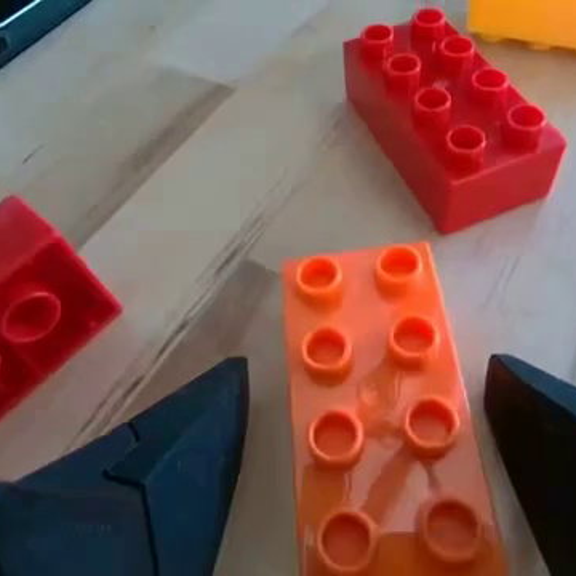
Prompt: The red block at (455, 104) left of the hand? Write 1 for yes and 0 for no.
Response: 0

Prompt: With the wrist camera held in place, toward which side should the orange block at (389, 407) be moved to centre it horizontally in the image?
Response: left

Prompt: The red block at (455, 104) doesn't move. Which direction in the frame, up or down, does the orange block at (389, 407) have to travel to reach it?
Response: up

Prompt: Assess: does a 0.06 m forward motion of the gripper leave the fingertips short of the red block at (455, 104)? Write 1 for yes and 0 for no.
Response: 0

